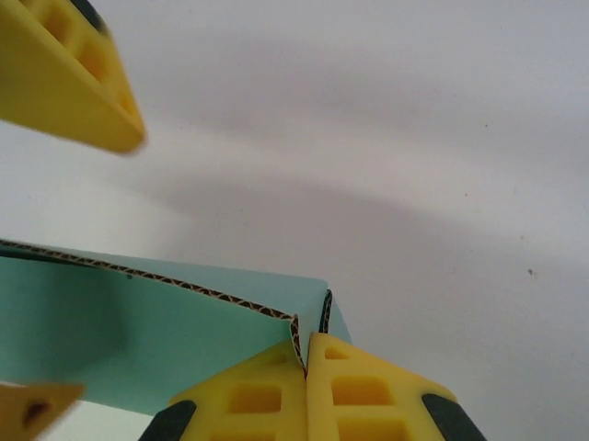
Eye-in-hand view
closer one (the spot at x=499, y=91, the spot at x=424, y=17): The spot at x=499, y=91.
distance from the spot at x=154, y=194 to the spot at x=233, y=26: 20 centimeters.
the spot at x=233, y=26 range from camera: 36 centimeters.
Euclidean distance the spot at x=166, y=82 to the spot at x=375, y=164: 22 centimeters.
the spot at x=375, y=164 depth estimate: 24 centimeters.
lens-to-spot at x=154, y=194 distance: 28 centimeters.
